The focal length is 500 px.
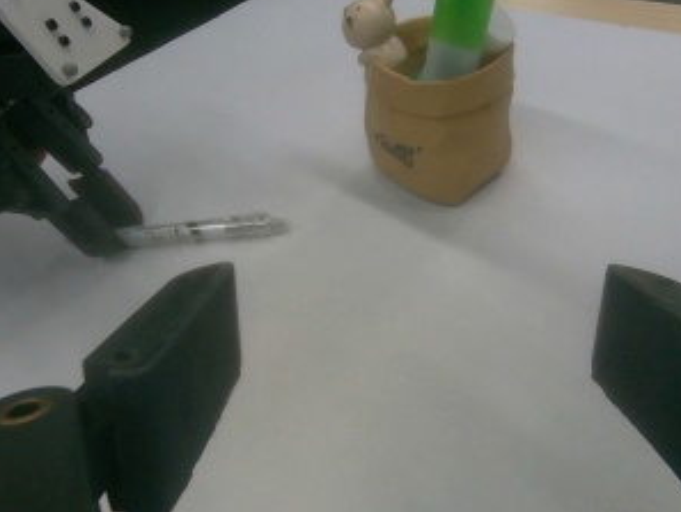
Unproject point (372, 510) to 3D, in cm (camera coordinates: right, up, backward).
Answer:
(1.2, -9.3, -18.0)

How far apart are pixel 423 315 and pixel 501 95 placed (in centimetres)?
11.5

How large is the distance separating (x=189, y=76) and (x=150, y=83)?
0.038m

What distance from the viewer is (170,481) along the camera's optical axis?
0.233ft

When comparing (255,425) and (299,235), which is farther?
(299,235)

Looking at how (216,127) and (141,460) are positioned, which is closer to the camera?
(141,460)

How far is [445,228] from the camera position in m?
0.268

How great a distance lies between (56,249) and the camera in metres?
0.328

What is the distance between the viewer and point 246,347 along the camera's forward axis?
243 mm

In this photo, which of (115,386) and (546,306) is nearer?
(115,386)

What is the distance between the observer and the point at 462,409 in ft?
0.649

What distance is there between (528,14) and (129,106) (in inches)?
14.00

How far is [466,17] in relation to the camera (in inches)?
8.06

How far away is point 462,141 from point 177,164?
0.706ft

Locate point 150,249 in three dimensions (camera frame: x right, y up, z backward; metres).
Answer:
(-0.114, 0.004, -0.308)

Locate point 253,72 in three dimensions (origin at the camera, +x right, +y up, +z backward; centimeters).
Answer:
(-7.7, 16.3, -44.8)

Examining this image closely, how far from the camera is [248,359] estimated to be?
0.780ft

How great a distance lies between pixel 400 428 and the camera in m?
0.199

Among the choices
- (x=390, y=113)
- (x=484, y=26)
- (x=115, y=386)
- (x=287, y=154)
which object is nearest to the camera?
(x=115, y=386)

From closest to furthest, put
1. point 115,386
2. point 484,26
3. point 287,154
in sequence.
point 115,386 < point 484,26 < point 287,154

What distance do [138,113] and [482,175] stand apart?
1.016 feet

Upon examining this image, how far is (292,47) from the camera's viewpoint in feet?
1.529

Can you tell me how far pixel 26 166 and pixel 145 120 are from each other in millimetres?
181
